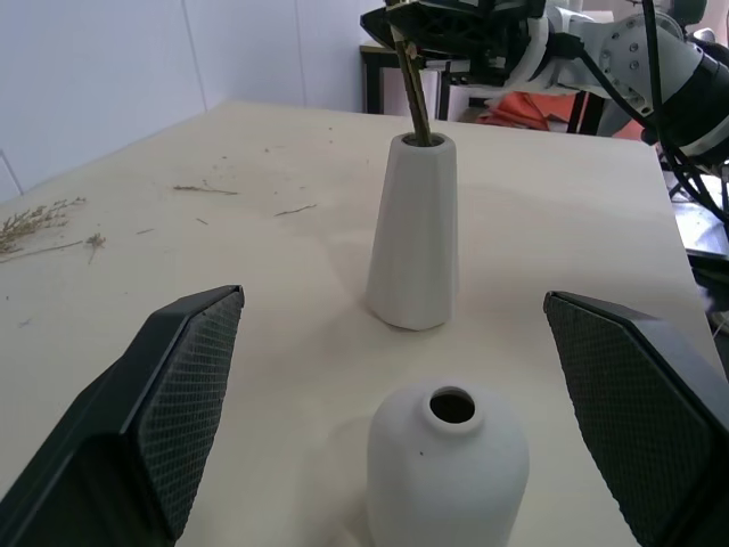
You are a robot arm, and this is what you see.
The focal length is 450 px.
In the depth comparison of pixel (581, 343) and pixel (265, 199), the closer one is pixel (581, 343).
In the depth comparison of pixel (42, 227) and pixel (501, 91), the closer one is pixel (501, 91).
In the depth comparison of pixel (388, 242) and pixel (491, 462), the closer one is pixel (491, 462).
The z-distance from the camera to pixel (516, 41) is 11.3 inches.
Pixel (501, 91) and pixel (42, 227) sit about 17.8 inches from each other.
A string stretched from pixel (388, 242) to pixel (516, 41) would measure 6.0 inches.
